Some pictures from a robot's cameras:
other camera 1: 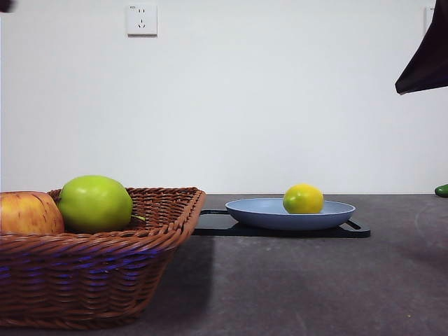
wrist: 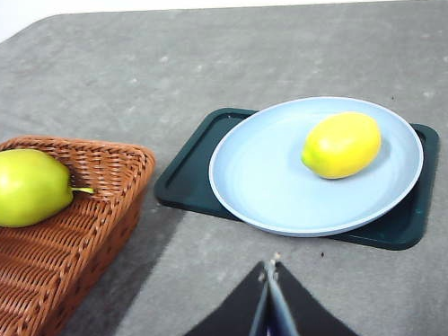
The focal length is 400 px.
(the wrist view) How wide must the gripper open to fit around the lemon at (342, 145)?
0.069 metres

